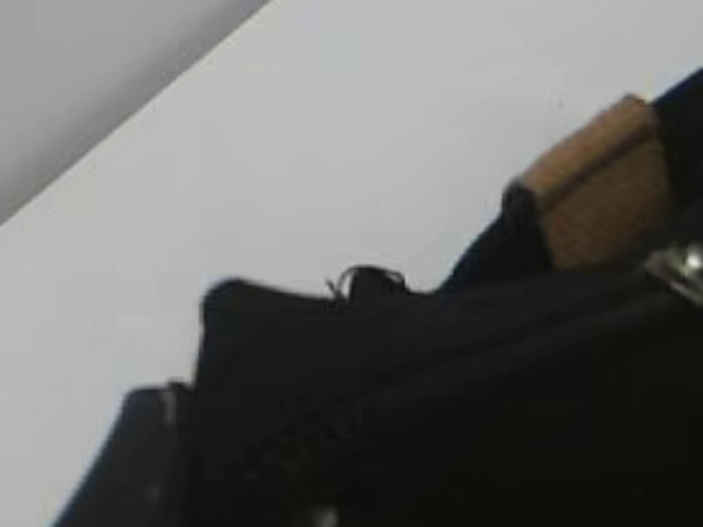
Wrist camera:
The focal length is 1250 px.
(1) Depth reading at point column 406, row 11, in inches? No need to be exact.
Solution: 23
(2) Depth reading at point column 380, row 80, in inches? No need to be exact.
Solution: 21
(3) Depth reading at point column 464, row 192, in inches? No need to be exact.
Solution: 19
